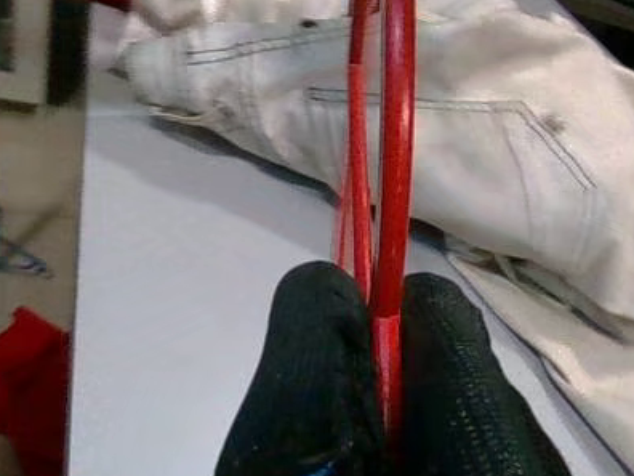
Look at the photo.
[INFO] farther from camera (the spot at (375, 287) vs the spot at (588, 79)): spot at (588, 79)
[INFO] estimated depth of the spot at (487, 258) (mm): 412
[INFO] the spot at (266, 209) distance to camera (mm): 396
[INFO] the spot at (183, 20) camera range (mm): 482
[INFO] farther item, the spot at (517, 189) vs the spot at (436, 377): spot at (517, 189)
[INFO] Distance (the spot at (266, 209), the spot at (375, 287)) (mm): 318
